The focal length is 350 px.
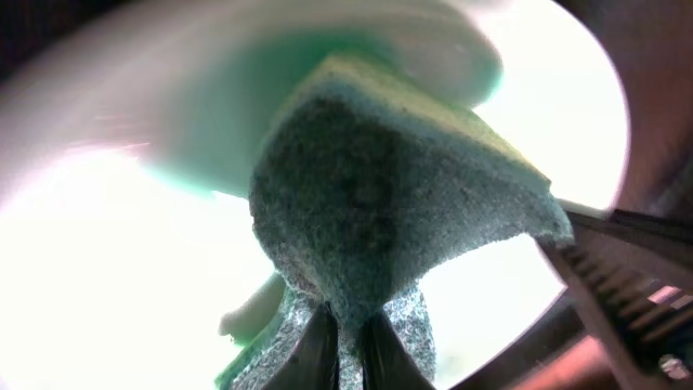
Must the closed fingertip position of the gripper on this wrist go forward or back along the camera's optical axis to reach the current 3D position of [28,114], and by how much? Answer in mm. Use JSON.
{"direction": "back", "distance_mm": 21}

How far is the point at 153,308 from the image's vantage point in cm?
12.1

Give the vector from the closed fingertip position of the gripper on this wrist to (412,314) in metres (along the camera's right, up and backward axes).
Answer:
(0.019, 0.000, -0.005)

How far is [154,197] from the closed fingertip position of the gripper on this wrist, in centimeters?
6.3

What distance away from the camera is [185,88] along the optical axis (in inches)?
3.34

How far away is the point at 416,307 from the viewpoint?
100 millimetres

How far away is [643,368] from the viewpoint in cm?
12.9

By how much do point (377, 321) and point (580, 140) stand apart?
114 mm

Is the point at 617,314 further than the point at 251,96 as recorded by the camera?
Yes

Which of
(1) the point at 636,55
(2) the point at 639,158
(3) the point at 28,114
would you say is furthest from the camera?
(2) the point at 639,158

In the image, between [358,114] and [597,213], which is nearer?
[358,114]

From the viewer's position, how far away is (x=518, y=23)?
0.104 meters

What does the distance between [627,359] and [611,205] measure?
0.072 metres

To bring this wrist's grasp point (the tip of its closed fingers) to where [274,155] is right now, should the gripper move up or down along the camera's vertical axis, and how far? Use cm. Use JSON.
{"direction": "up", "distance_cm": 4.4}

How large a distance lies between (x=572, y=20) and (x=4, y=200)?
0.161m

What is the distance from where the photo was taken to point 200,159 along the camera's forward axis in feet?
0.313

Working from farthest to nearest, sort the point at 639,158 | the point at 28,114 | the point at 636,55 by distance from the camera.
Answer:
the point at 639,158
the point at 636,55
the point at 28,114

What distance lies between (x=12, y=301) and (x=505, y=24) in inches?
6.49

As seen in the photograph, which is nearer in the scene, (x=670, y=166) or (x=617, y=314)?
(x=617, y=314)

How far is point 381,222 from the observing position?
92 mm

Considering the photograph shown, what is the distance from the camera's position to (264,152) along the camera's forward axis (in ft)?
0.308

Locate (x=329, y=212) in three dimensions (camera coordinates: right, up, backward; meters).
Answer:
(-0.005, -0.005, -0.093)

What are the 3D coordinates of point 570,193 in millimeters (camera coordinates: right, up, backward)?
(97, 1, -153)

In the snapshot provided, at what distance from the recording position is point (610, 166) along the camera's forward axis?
5.97 inches

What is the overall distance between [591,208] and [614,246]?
1.6 centimetres

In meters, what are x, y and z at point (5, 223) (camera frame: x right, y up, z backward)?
(-0.085, -0.007, -0.086)

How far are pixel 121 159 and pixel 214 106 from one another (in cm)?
2.7
